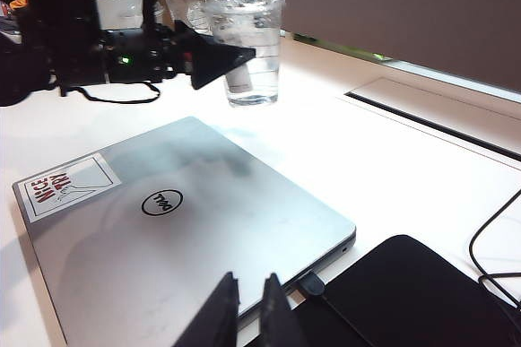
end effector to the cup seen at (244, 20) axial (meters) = 0.357
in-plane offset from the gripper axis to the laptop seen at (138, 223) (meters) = left: 0.139; down: 0.195
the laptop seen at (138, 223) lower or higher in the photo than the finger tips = higher
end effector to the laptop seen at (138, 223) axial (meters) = 0.219
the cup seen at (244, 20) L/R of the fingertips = left
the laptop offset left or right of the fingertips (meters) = left: 0.139
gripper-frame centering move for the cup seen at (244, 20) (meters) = left: 0.046; down: 0.042
